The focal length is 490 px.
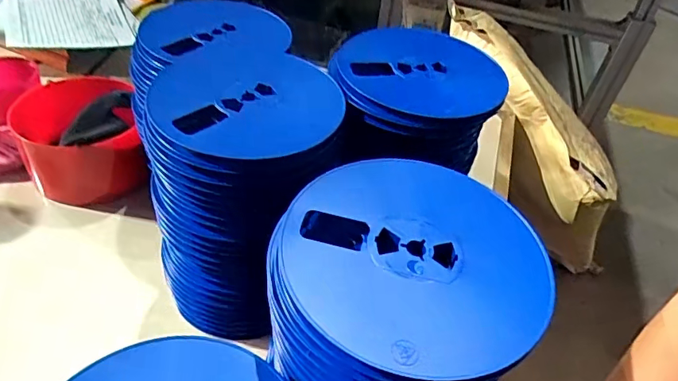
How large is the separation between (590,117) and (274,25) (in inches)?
39.13

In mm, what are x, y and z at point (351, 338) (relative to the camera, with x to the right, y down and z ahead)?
(7, 82, 274)

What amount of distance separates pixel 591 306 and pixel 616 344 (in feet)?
0.35

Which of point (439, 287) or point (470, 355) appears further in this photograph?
point (439, 287)

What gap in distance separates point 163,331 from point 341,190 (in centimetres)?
34.9

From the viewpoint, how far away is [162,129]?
1.318 feet

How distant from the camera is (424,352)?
0.27m

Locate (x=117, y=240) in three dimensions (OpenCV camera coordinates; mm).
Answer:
(-280, 64, 631)

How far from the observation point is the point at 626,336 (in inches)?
49.24

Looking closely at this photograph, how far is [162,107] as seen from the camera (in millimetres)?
477

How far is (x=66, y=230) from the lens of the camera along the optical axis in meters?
0.64

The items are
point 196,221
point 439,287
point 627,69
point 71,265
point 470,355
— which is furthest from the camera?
point 627,69

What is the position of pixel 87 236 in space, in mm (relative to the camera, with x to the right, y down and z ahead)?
(-321, 58, 636)

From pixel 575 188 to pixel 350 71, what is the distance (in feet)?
1.66

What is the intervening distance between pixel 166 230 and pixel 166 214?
0.076 ft

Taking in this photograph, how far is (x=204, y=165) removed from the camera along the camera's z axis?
0.40 m

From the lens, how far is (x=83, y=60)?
0.91 m

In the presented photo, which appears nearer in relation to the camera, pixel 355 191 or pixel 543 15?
pixel 355 191

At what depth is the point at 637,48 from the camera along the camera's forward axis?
116.3 centimetres

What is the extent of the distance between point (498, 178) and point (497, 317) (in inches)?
27.09

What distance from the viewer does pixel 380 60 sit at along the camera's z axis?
502mm

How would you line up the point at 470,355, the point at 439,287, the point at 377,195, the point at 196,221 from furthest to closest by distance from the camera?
the point at 196,221 → the point at 377,195 → the point at 439,287 → the point at 470,355

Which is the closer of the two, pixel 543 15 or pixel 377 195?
pixel 377 195
